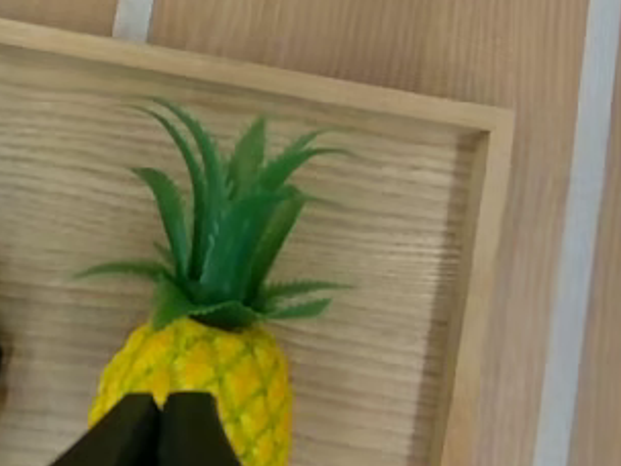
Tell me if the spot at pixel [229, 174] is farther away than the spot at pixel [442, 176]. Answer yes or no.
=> no
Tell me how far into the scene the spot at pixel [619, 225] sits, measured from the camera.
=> about 28.5 cm
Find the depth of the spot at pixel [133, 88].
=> about 26.1 cm
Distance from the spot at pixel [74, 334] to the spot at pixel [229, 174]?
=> about 8.3 cm
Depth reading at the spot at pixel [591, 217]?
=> about 28.4 cm
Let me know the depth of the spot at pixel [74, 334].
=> about 25.7 cm
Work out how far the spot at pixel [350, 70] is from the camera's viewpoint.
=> about 27.8 cm
